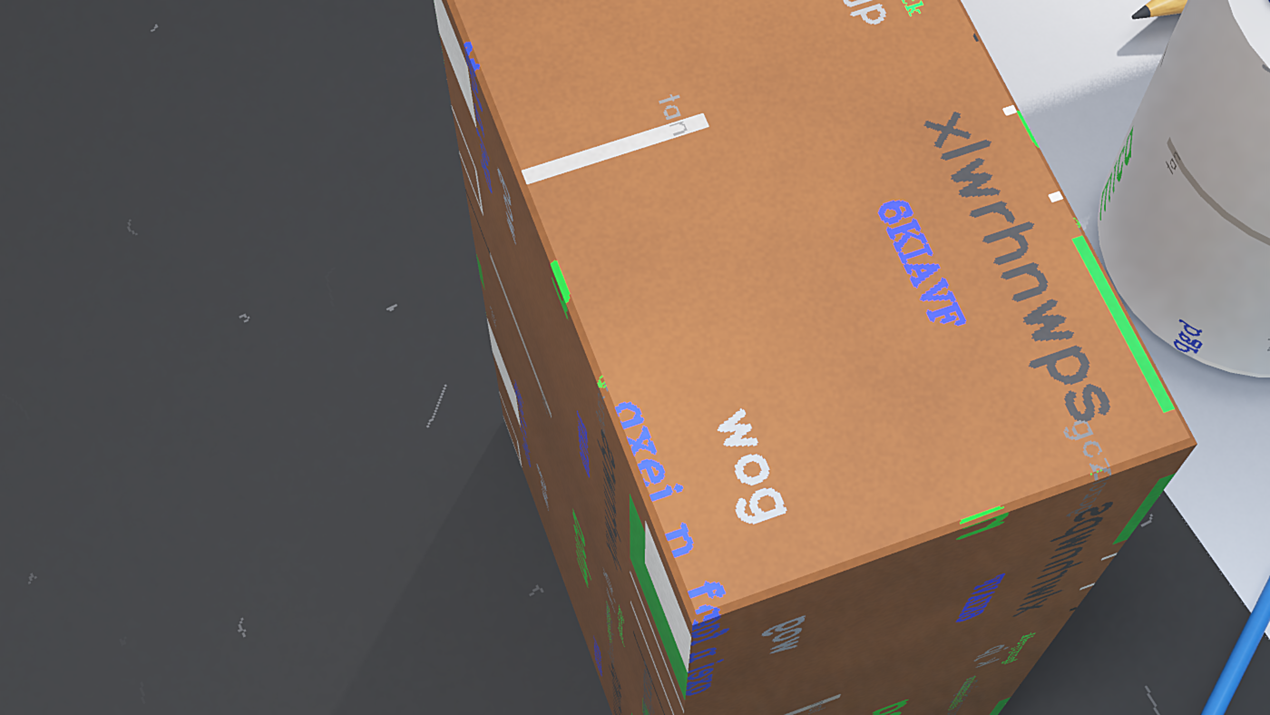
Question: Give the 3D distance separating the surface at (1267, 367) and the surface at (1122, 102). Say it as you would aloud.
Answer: eight centimetres

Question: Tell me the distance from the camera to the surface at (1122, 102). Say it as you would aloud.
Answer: forty-three centimetres

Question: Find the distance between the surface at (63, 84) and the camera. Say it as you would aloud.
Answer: forty-three centimetres

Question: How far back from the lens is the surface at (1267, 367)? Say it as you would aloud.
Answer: thirty-eight centimetres

